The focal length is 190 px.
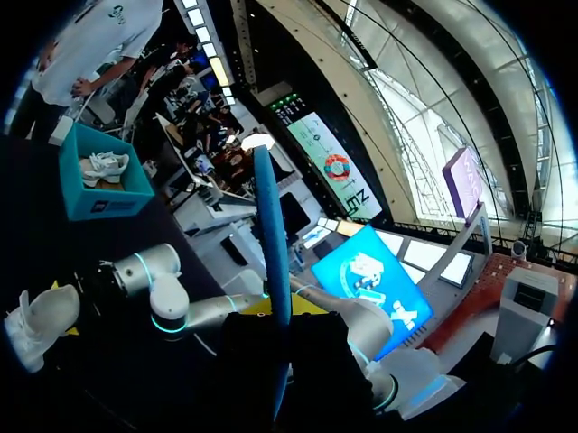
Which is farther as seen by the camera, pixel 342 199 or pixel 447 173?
pixel 342 199

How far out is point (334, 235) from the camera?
21.142 feet

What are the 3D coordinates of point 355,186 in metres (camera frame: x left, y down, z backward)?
(-2.530, -1.280, -6.714)

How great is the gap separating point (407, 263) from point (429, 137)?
3.61 meters

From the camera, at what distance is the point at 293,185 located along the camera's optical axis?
22.995ft

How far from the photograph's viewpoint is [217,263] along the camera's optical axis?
280.0 centimetres

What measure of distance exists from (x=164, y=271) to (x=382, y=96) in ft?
22.16

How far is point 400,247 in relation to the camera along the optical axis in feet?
11.49

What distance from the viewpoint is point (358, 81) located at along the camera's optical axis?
4694mm

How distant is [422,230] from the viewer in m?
4.34

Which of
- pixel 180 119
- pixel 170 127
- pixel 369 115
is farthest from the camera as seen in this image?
pixel 369 115

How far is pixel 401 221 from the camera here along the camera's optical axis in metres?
5.76

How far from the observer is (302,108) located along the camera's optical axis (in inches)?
248.65

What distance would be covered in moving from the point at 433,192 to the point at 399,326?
473.3cm

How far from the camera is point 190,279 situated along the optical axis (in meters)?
0.76

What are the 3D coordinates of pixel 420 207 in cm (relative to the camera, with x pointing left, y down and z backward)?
(-410.5, -39.5, -485.4)

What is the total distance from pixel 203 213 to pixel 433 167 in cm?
565.6

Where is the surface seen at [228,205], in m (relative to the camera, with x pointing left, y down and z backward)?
(1.137, -0.302, -3.604)

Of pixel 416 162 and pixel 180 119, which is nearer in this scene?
pixel 180 119

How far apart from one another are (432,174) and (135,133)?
6.76m

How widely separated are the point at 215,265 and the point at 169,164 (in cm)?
167.6

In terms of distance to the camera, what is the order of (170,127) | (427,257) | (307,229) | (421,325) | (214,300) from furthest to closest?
(307,229), (427,257), (170,127), (421,325), (214,300)

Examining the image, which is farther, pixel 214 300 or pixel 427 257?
pixel 427 257
